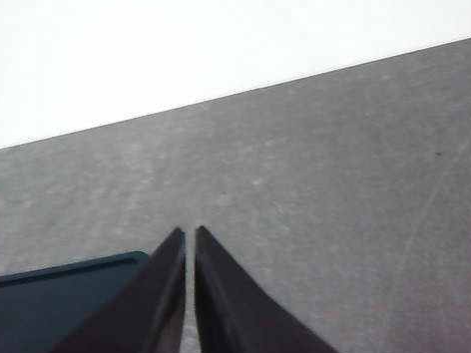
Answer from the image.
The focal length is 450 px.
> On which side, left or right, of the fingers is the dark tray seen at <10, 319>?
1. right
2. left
2. left
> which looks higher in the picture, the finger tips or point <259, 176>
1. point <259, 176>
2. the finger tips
1. point <259, 176>
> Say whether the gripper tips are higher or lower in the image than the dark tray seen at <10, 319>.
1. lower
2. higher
2. higher
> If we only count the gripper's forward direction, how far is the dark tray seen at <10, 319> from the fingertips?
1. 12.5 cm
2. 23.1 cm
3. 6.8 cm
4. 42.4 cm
2. 23.1 cm
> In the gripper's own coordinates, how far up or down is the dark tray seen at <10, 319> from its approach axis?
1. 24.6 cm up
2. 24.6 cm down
2. 24.6 cm down
